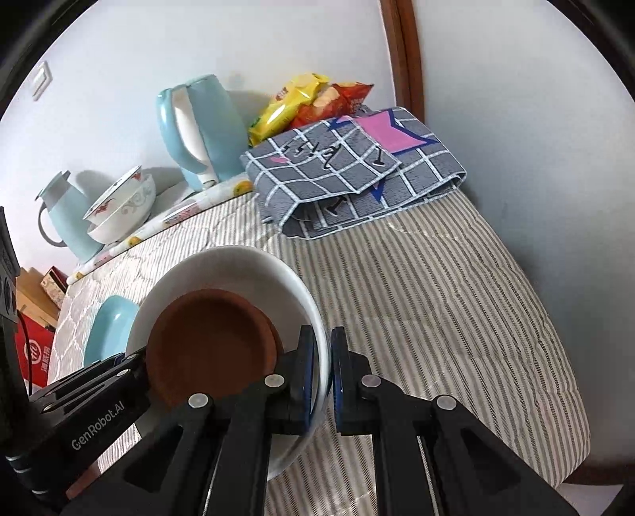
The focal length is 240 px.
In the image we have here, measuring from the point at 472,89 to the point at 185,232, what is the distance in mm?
541

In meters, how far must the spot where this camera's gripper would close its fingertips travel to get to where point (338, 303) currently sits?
0.099

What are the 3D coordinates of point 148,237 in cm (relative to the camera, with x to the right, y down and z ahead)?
(-32.3, -6.1, 36.8)

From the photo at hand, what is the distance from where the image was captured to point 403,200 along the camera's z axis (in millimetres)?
276

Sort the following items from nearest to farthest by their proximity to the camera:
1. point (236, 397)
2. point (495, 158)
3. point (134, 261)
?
point (236, 397)
point (495, 158)
point (134, 261)

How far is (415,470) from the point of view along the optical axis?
0.040 metres

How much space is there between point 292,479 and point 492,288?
25.0cm

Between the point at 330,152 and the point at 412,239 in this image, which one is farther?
the point at 330,152

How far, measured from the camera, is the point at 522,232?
0.994ft

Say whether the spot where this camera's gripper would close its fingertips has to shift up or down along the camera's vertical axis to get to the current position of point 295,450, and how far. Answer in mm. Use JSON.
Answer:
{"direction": "down", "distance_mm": 28}

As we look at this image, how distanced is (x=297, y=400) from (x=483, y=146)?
465 millimetres

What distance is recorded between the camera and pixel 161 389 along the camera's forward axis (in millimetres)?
91

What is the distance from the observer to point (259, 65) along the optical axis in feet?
1.155

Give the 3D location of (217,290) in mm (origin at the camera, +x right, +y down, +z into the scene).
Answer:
(-54, 10, 118)

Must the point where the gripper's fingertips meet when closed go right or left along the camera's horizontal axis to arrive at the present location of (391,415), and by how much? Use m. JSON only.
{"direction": "right", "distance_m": 0.019}

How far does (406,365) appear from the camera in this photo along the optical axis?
18.0cm

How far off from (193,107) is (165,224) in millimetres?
205

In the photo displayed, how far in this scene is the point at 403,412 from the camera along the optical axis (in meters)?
0.061

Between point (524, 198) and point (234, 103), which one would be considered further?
point (234, 103)

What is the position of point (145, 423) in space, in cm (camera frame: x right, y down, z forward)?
(-9.7, 8.3, 8.7)

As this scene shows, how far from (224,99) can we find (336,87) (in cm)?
18.7

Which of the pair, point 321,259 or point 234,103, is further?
point 234,103

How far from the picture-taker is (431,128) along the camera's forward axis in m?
0.455

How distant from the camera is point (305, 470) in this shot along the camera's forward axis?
14.5 centimetres

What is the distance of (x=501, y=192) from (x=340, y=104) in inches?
12.08

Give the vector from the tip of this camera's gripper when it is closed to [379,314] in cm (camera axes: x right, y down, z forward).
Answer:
(5.0, 0.3, 8.3)

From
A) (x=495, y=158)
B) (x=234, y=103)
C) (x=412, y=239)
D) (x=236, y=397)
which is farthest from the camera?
(x=234, y=103)
